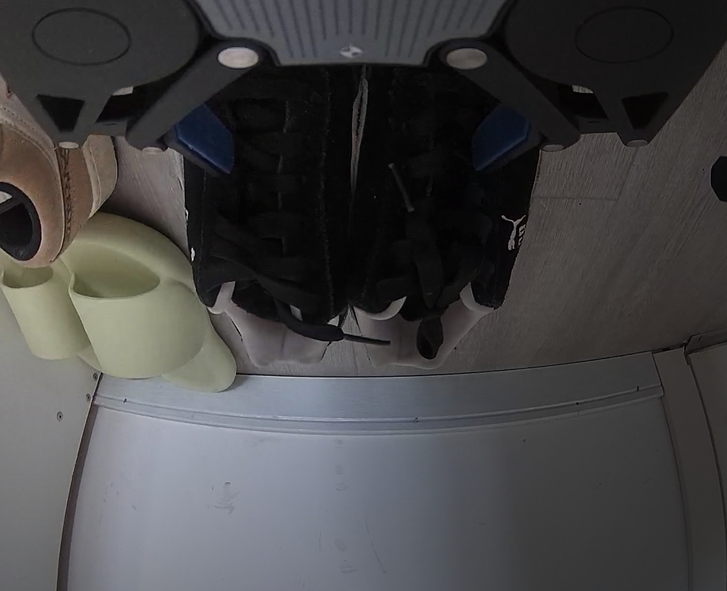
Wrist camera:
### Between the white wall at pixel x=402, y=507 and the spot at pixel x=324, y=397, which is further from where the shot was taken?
Between the spot at pixel x=324, y=397 and the white wall at pixel x=402, y=507, the more distant from the lens is the spot at pixel x=324, y=397.

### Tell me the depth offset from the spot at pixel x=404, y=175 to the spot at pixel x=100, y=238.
Seen from the camera, the spot at pixel x=100, y=238 lies further off than the spot at pixel x=404, y=175 by about 10.2 cm.

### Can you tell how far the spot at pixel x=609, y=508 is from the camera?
Judging by eye, the spot at pixel x=609, y=508 is 32.1 cm from the camera.

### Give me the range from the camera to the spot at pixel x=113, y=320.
Relative to the camera, the spot at pixel x=113, y=320 sits at a depth of 24.8 cm.

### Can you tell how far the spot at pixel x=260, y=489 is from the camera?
The estimated depth of the spot at pixel x=260, y=489 from the camera is 36.9 cm.

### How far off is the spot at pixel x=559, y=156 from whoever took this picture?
In this image, the depth of the spot at pixel x=559, y=156 is roughly 21.1 cm.

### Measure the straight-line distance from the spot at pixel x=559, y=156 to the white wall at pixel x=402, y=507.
Measured in 3D, the distance from the spot at pixel x=559, y=156 to the white wall at pixel x=402, y=507 is 34.6 cm.

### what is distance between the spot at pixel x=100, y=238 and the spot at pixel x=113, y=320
A string stretched from the spot at pixel x=100, y=238 to the spot at pixel x=113, y=320 would measure 6.5 cm.

